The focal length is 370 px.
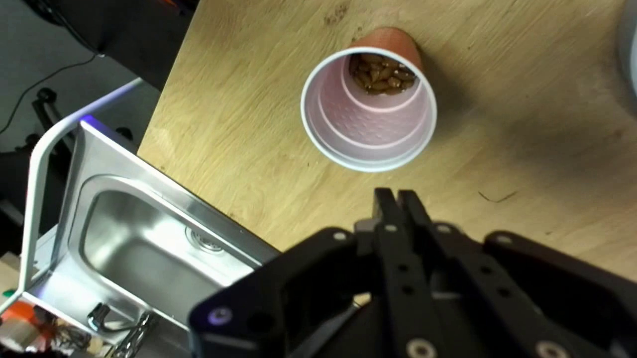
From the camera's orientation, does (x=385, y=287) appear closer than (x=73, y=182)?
Yes

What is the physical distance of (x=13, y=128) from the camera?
1700 millimetres

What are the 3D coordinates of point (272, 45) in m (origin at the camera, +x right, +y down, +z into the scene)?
(-0.049, -0.135, 0.367)

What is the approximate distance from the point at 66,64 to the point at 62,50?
2.20 inches

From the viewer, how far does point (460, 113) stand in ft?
1.18

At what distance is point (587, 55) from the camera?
1.001ft

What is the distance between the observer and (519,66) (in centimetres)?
32.3

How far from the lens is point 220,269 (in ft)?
2.28

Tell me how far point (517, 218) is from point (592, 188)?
0.255ft

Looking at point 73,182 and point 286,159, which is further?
point 73,182

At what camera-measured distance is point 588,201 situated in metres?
0.39

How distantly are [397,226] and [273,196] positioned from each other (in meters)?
0.37

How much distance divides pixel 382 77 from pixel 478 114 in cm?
10.1

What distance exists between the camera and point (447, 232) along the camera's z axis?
0.12 m

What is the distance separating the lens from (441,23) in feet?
1.04

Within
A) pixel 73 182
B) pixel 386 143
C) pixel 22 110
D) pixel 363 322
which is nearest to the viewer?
pixel 363 322

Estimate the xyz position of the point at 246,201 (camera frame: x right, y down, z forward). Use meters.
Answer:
(-0.106, 0.031, 0.512)
